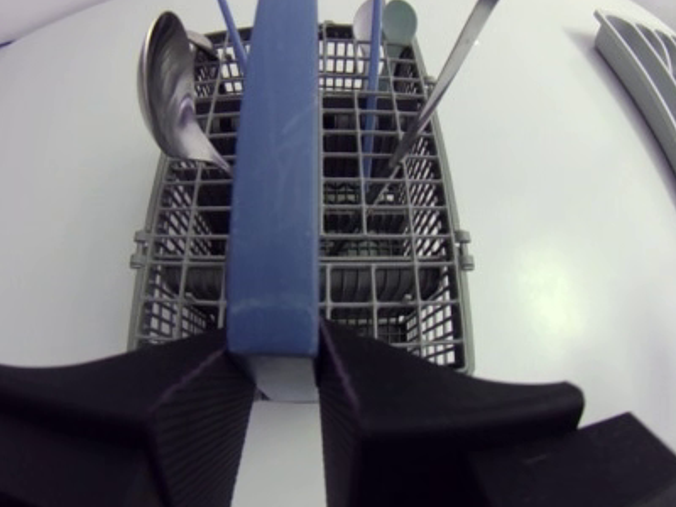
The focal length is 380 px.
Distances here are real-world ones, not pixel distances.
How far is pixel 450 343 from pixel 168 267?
0.443 ft

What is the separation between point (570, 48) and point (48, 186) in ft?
2.235

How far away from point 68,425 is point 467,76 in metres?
0.437

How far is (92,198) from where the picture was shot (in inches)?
11.89

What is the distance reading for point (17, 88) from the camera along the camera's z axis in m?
0.358

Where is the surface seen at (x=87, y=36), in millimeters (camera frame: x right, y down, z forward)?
(-353, -306, 393)

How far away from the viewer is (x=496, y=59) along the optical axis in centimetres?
38.8

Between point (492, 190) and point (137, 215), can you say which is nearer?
point (137, 215)

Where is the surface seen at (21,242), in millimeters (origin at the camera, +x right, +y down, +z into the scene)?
(-309, -5, 281)

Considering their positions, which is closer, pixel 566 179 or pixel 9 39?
pixel 566 179

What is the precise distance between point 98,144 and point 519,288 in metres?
0.418

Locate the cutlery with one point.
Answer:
(176, 87)

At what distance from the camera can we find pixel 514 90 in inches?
14.59

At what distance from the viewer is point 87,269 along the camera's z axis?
278 millimetres

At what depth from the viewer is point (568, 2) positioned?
47.4 centimetres

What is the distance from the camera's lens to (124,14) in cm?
40.9

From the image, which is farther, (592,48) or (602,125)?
(592,48)

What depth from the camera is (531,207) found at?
0.317 meters
